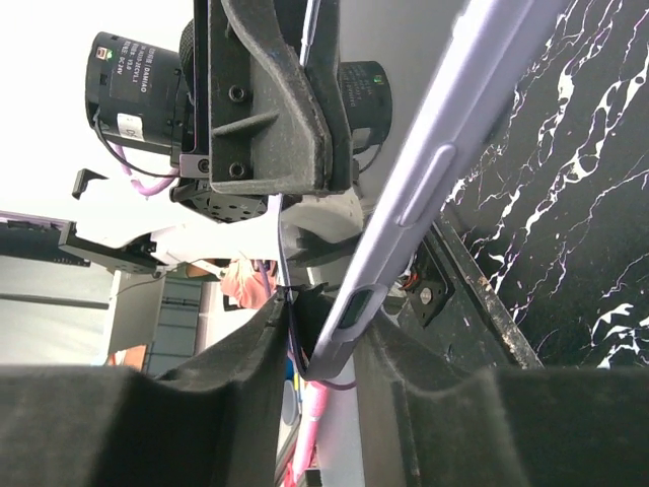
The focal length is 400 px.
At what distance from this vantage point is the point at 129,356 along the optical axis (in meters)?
2.353

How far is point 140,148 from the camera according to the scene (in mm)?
252

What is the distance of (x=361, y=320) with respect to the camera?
105mm

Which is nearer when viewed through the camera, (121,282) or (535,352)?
(535,352)

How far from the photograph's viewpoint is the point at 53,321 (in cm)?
278.6

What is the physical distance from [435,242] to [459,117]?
0.437 metres

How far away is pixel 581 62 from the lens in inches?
12.70

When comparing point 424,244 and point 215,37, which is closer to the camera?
point 215,37

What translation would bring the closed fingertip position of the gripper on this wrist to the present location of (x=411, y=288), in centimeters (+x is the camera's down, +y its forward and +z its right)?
(3.3, 36.5, 11.3)

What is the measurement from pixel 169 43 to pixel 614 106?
0.584m

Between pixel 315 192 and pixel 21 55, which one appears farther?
pixel 21 55

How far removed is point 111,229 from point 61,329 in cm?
290.7

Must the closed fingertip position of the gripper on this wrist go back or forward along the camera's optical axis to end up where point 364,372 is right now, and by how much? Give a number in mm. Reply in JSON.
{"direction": "back", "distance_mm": 50}

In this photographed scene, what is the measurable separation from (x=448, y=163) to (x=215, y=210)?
272mm

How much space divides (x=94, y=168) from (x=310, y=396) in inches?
22.30

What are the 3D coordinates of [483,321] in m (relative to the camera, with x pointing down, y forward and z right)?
(0.073, 0.392, 0.157)

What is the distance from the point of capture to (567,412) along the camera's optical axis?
0.032 m

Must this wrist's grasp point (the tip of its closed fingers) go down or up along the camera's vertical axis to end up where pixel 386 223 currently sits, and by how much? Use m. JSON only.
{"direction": "up", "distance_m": 0.024}

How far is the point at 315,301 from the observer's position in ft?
0.424

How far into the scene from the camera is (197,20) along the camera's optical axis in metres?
0.164

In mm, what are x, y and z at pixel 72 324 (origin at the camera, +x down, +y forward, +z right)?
(547, 2813, -1805)

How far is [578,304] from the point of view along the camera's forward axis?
294 mm

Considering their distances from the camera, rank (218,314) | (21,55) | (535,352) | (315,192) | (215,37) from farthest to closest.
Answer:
(218,314) → (21,55) → (535,352) → (215,37) → (315,192)

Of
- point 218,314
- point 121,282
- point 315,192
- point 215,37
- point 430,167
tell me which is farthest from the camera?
point 218,314

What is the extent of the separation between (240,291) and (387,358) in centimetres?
144.1

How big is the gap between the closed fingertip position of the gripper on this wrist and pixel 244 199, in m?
0.166

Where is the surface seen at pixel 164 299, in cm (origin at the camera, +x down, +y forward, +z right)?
(35.5, 269.8, -109.1)
